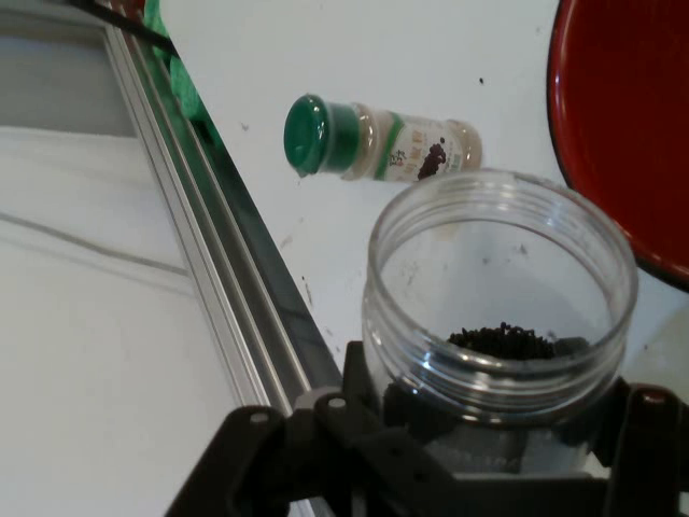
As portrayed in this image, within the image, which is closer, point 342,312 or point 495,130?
point 495,130

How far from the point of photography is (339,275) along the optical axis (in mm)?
473

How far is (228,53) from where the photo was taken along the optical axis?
63.0 centimetres

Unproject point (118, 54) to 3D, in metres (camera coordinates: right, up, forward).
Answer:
(-0.347, 0.315, 1.012)

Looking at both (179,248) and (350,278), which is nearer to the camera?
(350,278)

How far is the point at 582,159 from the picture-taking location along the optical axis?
0.775 feet

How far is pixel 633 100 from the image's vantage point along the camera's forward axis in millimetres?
245

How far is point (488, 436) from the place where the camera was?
0.139 meters

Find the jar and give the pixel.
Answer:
(497, 324)

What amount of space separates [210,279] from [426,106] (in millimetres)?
391

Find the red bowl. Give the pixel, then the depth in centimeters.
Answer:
(635, 120), 24.5 centimeters

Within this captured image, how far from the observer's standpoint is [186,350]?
0.715m

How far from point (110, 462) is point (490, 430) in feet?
1.752

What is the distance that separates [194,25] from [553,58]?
21.65 inches

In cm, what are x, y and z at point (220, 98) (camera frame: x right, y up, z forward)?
(-12.3, 16.0, 65.0)

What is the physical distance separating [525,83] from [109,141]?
735 mm

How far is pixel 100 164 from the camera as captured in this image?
884mm

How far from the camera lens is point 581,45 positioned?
23.9 cm

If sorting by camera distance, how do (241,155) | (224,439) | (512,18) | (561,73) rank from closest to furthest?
(224,439)
(561,73)
(512,18)
(241,155)
